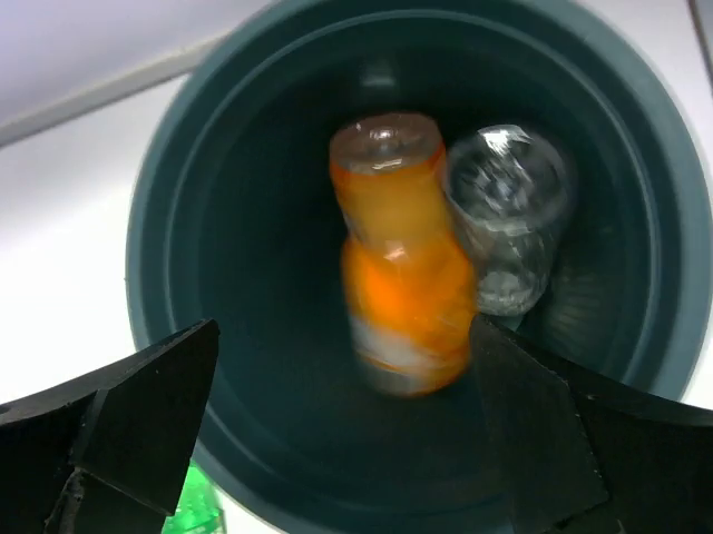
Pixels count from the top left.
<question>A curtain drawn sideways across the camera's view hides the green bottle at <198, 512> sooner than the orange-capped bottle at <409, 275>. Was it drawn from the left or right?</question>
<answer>Left</answer>
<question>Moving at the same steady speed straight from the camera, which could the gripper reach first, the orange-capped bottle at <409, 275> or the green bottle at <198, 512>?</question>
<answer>The orange-capped bottle</answer>
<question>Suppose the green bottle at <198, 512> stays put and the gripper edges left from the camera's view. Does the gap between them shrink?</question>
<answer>Yes</answer>
